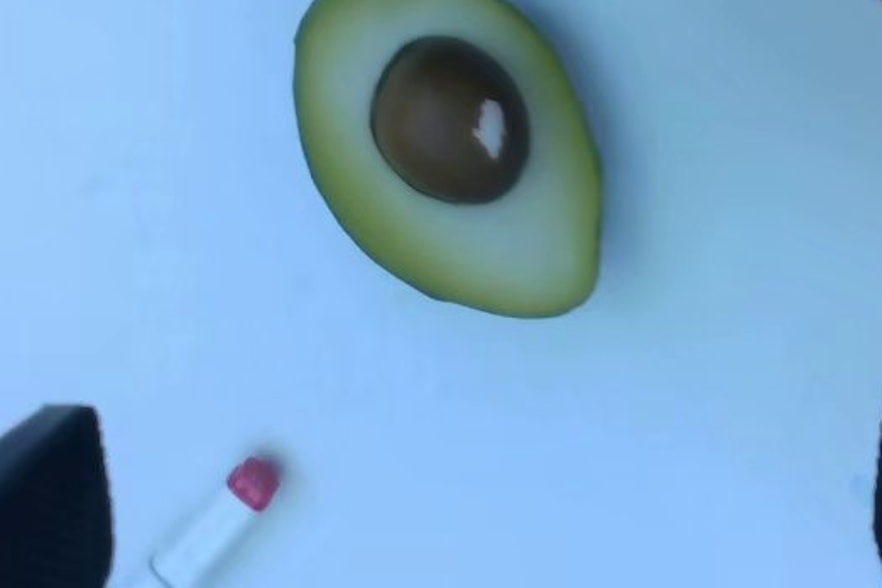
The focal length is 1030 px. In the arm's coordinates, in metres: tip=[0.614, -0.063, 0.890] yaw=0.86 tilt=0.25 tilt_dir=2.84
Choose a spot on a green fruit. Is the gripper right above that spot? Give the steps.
Green fruit: at (451, 152)
Where the gripper would land: (509, 217)
Error right in the image: about -0.014 m
Error up in the image: about 0.017 m
Image right, in the arm's axes = (cos(yaw), sin(yaw)) = (cos(0.86), sin(0.86)) = (0.652, 0.758)
Image up, in the arm's axes = (-sin(yaw), cos(yaw)) = (-0.758, 0.652)
Move = error right * image right + error up * image up = -0.014 * (0.652, 0.758) + 0.017 * (-0.758, 0.652) = (-0.022, 0.000) m
New position = tip + move = (0.614, -0.063) + (-0.022, 0.000) = (0.592, -0.063) m
Length of the move = sqrt((-0.022)^2 + 0.000^2) = 0.022 m
Lined up (within 0.02 m)? 0.022 >= 0.02, so no
